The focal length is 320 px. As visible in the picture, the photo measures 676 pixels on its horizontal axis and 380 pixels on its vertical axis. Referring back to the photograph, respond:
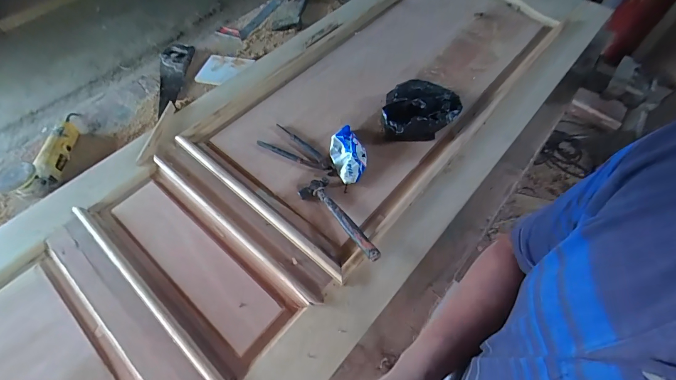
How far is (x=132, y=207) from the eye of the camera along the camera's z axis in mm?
772

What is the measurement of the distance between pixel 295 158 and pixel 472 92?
1.795 ft

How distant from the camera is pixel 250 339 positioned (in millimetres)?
614

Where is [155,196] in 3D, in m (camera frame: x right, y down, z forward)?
(-0.444, 0.015, 0.790)

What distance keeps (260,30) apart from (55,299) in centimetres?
113.7

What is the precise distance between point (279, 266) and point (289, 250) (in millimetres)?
38

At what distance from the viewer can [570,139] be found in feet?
6.856

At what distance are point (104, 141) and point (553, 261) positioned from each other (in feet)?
4.036

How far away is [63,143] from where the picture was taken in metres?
0.963

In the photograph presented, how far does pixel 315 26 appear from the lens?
1.122m

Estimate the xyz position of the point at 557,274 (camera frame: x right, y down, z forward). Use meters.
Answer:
(0.196, 0.075, 0.290)

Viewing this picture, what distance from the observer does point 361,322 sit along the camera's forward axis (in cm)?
61.9

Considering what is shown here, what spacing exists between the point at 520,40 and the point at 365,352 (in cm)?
108.7

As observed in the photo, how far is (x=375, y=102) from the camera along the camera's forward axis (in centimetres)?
92.7

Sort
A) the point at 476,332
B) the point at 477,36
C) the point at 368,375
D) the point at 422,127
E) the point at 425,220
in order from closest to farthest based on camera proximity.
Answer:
1. the point at 476,332
2. the point at 368,375
3. the point at 425,220
4. the point at 422,127
5. the point at 477,36

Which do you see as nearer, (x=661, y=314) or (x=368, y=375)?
(x=661, y=314)

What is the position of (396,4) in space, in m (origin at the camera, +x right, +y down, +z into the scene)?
(0.225, -0.708, 1.242)

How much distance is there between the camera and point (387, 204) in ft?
2.469

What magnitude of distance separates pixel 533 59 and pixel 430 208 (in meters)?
0.657

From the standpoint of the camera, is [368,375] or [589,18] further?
[589,18]

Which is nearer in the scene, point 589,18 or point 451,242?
point 451,242

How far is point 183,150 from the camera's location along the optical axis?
86.8cm

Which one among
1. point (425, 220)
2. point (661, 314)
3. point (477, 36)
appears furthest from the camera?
point (477, 36)
